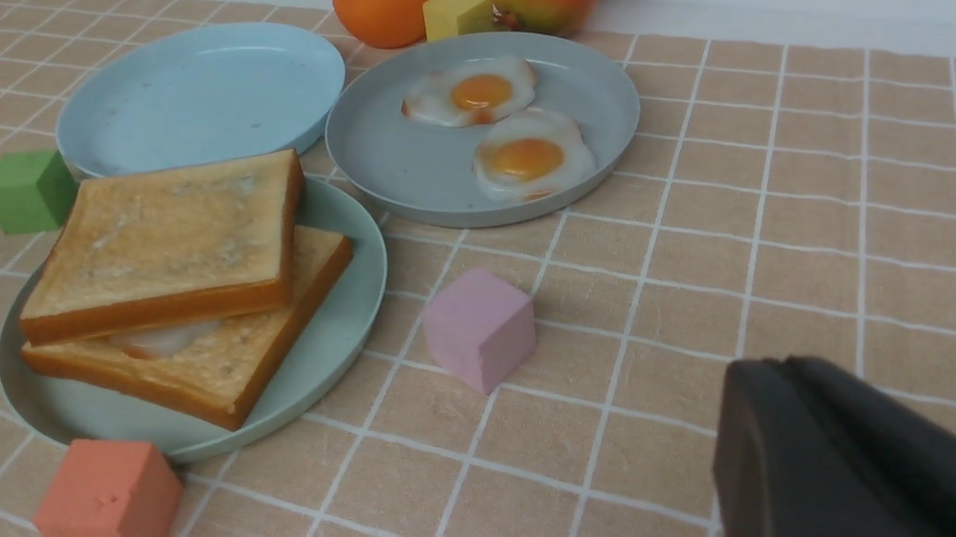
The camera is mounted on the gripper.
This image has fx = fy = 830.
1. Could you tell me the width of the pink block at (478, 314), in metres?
0.048 metres
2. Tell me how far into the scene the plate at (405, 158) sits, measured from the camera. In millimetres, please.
493 millimetres
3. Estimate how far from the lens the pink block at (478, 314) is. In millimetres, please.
352 millimetres
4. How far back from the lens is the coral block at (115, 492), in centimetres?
30.7 centimetres
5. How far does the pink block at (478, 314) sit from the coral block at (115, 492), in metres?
0.154 metres
